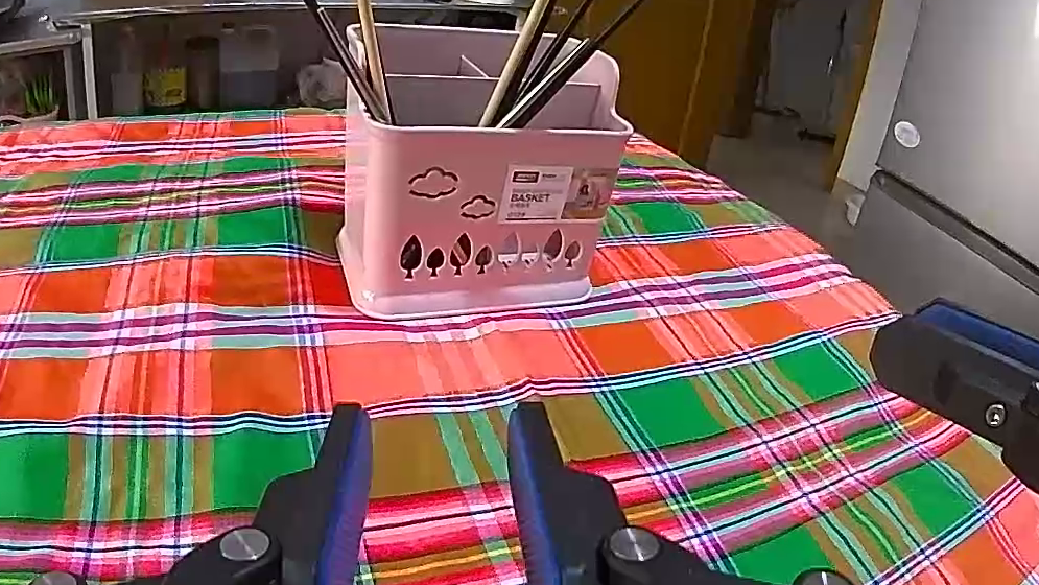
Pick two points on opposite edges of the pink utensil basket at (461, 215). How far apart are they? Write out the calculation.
True size ≈ 17.4 cm
Edge pixels: (477, 311), (494, 30)
Size in pixels = √((494 − 477)² + (311 − 30)²) = 282 px
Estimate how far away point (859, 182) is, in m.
2.678
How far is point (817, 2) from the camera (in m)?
3.297
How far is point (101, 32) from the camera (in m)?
1.156
